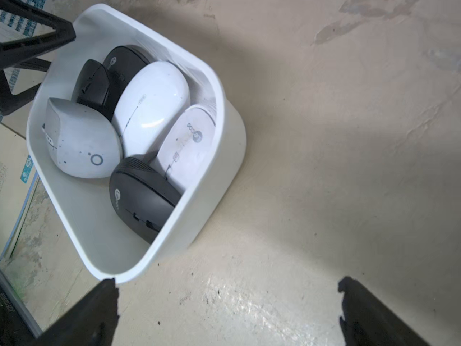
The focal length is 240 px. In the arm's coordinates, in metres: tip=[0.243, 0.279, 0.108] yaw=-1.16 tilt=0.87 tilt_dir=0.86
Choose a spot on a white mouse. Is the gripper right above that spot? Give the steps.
White mouse: at (85, 149)
Where the gripper would land: (290, 269)
Gap right in the picture ≈ -0.164 m
Gap up in the picture ≈ 0.090 m
Picture right, in the arm's axes = (cos(yaw), sin(yaw)) = (cos(-1.16), sin(-1.16)) = (0.399, -0.917)
Picture up, in the arm's axes = (-sin(yaw), cos(yaw)) = (0.917, 0.399)
Move = gap right × picture right + gap up × picture up = -0.164 × (0.399, -0.917) + 0.090 × (0.917, 0.399) = (0.017, 0.186) m
New position = tip + move = (0.243, 0.279) + (0.017, 0.186) = (0.260, 0.465) m
Length of the move = √(0.017² + 0.186²) = 0.187 m
Lined up (within 0.02 m)? 0.187 ≥ 0.02, so no
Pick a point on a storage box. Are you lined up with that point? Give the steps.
Storage box: at (104, 34)
Where the gripper would land: (290, 269)
Gap right in the picture ≈ -0.175 m
Gap up in the picture ≈ 0.218 m
Picture right, in the arm's axes = (cos(yaw), sin(yaw)) = (cos(-1.16), sin(-1.16)) = (0.399, -0.917)
Picture up, in the arm's axes = (-sin(yaw), cos(yaw)) = (0.917, 0.399)
Move = gap right × picture right + gap up × picture up = -0.175 × (0.399, -0.917) + 0.218 × (0.917, 0.399) = (0.130, 0.247) m
New position = tip + move = (0.243, 0.279) + (0.130, 0.247) = (0.373, 0.526) m
Length of the move = √(0.130² + 0.247²) = 0.279 m
Lined up (within 0.02 m)? 0.279 ≥ 0.02, so no
